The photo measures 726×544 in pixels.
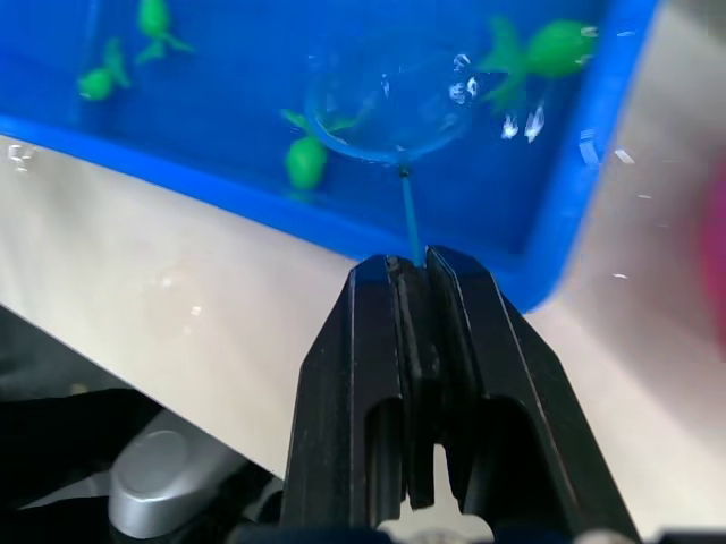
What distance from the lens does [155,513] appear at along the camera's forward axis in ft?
1.215

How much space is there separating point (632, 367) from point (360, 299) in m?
0.150

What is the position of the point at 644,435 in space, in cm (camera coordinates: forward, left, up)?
(17.1, -11.0, -6.5)

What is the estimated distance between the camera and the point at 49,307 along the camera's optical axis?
1.109 ft

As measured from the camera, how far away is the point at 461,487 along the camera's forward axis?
2.50 inches

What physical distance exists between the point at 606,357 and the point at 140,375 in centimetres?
27.7

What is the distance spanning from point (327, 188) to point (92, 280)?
223 millimetres

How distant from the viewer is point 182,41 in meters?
0.232

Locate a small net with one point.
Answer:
(386, 107)

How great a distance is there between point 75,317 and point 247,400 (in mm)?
165

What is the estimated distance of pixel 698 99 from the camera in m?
0.153

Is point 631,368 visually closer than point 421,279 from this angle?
No

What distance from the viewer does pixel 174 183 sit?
0.167 metres

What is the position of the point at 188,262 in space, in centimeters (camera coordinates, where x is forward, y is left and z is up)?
(27.7, 10.8, 0.4)

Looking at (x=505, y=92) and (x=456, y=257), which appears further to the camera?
(x=505, y=92)

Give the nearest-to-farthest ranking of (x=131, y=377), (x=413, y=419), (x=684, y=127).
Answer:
(x=413, y=419), (x=684, y=127), (x=131, y=377)

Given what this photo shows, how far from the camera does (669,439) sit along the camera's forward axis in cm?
16.8

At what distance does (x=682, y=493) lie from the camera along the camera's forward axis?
0.167 meters
